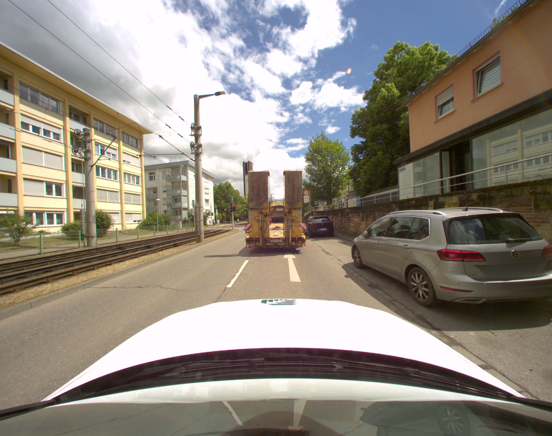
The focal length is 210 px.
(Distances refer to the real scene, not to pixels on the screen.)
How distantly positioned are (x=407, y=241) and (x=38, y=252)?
1673 centimetres

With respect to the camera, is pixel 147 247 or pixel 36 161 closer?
pixel 147 247

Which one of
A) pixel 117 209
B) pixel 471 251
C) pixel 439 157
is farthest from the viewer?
pixel 117 209

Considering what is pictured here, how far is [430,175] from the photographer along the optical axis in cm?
1112

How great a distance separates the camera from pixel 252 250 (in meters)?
9.48

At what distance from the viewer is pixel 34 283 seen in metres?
5.89

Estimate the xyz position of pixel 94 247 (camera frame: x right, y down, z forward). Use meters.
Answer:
(-12.05, 1.89, 14.19)

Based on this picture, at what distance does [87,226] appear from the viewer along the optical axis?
46.3 feet

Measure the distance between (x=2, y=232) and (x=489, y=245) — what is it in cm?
2442

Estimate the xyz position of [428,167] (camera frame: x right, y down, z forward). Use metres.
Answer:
(7.89, -2.58, 11.17)

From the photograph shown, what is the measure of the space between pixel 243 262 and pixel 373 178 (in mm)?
13115

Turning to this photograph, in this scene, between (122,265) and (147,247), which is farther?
(147,247)

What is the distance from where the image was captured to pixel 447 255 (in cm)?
320

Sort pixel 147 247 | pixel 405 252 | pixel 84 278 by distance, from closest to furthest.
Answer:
pixel 405 252 < pixel 84 278 < pixel 147 247

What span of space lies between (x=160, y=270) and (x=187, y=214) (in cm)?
4038

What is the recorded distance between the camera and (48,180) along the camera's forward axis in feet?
63.3

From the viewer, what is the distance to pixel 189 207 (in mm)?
46013

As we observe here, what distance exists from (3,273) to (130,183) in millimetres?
24519

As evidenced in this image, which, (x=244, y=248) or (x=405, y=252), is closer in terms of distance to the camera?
(x=405, y=252)

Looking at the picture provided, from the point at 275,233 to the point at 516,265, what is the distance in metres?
7.54

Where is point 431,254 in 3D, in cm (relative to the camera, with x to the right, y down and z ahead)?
(243, 57, 337)

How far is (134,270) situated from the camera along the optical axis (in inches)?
251

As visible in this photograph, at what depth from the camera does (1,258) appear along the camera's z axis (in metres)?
9.99
